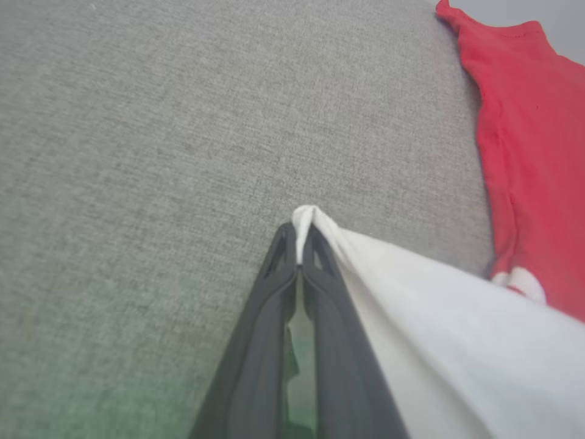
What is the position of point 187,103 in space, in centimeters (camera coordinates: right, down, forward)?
(-4.5, -4.9, 12.8)

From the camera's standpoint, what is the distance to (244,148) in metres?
0.122

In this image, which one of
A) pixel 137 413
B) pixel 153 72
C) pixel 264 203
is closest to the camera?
pixel 137 413

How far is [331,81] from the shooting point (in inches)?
6.02

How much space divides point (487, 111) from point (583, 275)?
0.310ft

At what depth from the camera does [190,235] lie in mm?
103

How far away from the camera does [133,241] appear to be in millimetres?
99

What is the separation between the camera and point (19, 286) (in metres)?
0.089

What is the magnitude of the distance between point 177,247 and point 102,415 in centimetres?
4.9

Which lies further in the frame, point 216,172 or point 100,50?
point 100,50

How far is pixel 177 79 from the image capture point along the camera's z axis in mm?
133

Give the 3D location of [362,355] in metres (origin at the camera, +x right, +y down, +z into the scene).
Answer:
(0.014, 0.029, 0.062)

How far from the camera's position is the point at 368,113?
14.6 cm

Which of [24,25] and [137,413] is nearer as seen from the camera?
[137,413]

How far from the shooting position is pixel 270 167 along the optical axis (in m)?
0.119

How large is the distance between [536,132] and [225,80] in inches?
7.13

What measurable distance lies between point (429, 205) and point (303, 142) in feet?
0.199

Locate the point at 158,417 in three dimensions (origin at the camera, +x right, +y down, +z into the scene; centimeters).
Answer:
(-3.6, 5.4, 8.2)

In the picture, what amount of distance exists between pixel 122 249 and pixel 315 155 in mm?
79

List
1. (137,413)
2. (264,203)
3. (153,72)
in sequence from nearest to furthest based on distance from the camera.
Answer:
1. (137,413)
2. (264,203)
3. (153,72)

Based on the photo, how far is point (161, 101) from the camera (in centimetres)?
12.6

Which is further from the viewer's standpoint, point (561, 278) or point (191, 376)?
point (561, 278)

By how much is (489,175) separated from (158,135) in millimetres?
148
